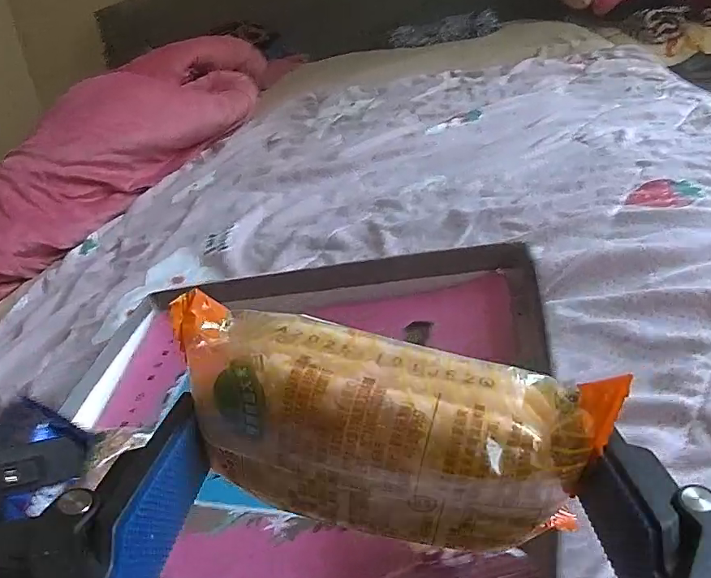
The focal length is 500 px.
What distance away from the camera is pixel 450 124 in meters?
0.668

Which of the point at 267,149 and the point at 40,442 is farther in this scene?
the point at 267,149

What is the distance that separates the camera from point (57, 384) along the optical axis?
1.151 feet

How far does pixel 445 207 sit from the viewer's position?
455mm

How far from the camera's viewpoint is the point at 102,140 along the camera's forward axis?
0.730m

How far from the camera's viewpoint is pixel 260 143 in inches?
32.42

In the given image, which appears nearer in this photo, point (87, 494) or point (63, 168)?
point (87, 494)

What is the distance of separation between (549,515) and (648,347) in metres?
0.185

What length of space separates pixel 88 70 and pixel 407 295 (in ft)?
8.999

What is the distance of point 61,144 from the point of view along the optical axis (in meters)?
0.694

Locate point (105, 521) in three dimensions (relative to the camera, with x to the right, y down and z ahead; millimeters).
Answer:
(-41, 38, 68)

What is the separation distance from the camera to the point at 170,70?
106.3 centimetres

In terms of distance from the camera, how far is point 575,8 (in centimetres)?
137.7

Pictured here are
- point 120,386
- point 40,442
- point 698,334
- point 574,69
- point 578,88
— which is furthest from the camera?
point 574,69

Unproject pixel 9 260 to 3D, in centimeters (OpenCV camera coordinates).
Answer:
(-54.2, -3.5, 64.1)

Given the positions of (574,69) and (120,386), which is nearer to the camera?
(120,386)

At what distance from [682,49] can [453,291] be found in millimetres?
1381

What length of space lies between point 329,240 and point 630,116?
412mm

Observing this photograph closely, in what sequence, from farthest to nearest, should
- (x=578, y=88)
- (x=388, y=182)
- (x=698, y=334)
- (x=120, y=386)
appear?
(x=578, y=88) → (x=388, y=182) → (x=120, y=386) → (x=698, y=334)

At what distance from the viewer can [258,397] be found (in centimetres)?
9.5

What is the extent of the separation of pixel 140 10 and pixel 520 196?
2.318 m

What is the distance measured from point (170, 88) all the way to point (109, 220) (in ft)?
0.866

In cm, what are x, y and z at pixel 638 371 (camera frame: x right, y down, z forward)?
(14.4, 4.4, 22.4)
